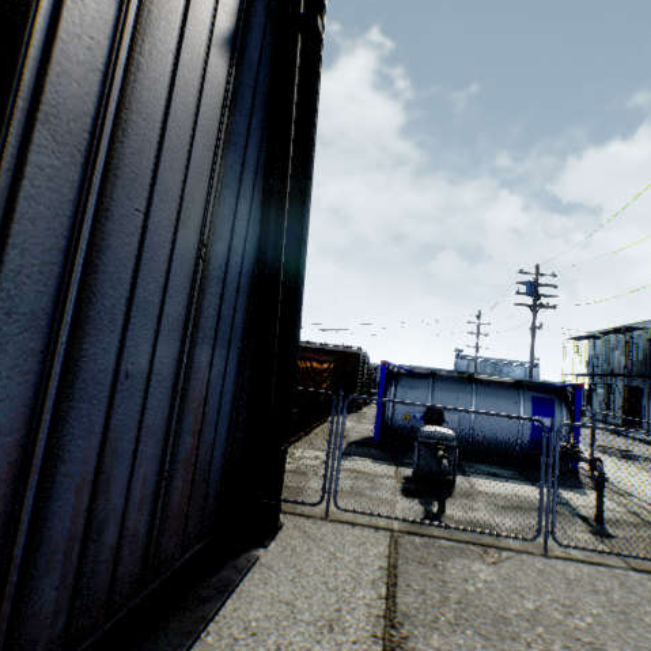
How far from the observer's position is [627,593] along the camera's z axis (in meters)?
4.93

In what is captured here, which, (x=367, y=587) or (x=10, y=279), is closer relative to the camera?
(x=10, y=279)

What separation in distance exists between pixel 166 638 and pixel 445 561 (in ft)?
10.8

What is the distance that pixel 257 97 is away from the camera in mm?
4348

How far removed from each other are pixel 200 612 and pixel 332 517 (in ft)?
14.6

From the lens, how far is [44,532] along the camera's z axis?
2372mm

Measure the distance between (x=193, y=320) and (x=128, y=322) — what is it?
838mm

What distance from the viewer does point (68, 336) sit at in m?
2.35

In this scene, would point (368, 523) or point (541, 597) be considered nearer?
point (541, 597)

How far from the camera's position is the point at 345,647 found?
141 inches

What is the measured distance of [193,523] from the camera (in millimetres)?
4117

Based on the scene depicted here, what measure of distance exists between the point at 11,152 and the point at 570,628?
557cm

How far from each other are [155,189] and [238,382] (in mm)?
2417

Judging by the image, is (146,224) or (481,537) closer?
(146,224)

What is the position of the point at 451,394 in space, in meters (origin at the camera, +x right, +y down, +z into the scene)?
(4.50, 2.42, 15.20)

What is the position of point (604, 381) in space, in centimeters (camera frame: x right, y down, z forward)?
(2949, 582, 4427)

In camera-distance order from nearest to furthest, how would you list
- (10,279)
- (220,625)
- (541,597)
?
(10,279)
(220,625)
(541,597)

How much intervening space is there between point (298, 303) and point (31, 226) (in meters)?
3.60

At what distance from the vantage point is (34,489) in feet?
7.45

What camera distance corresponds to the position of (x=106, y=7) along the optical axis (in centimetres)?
228

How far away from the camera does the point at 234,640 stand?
3552 millimetres

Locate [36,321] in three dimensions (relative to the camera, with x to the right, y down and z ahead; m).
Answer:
(-1.34, -0.03, 2.14)

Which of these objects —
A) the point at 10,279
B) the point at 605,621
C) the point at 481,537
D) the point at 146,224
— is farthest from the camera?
the point at 481,537
